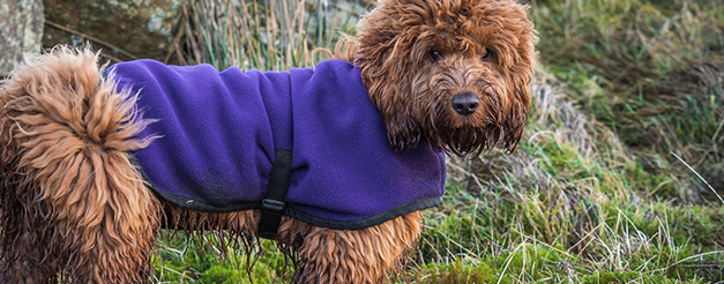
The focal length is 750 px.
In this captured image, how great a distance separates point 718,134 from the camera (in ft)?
19.1

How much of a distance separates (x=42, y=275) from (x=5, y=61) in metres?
1.89

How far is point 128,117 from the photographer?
2.58 metres

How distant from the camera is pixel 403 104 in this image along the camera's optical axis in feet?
8.90

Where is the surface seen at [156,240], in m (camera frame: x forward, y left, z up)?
(2.92, 0.81, -0.39)

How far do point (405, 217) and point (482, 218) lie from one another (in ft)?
5.02

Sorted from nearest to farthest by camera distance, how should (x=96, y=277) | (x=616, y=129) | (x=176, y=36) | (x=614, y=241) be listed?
(x=96, y=277) → (x=614, y=241) → (x=176, y=36) → (x=616, y=129)

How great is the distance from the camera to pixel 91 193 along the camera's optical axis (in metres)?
2.53

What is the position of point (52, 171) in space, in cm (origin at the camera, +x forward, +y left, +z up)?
(251, 105, -10)

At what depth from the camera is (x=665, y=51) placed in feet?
22.7

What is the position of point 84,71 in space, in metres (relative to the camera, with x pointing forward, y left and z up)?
(2.61, 0.97, 0.25)

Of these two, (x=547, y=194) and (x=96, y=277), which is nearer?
(x=96, y=277)

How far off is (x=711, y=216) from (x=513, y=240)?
139 centimetres

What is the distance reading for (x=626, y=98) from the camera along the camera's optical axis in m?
6.52

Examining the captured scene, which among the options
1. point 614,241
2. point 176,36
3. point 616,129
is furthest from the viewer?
point 616,129

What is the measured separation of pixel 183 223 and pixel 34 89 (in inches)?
30.0

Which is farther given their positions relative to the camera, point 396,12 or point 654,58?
point 654,58

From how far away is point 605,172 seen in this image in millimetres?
4920

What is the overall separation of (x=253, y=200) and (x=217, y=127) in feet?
1.01

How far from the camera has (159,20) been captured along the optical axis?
4923mm

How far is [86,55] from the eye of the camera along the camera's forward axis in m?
2.72

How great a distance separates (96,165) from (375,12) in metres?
1.16
